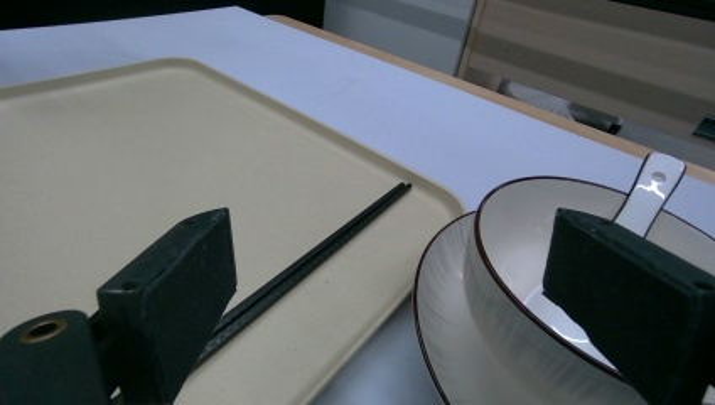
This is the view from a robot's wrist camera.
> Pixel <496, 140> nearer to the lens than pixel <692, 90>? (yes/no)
yes
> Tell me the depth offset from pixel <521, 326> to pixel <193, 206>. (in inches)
4.7 inches
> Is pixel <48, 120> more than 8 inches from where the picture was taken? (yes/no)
yes
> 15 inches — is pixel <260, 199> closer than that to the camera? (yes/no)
yes
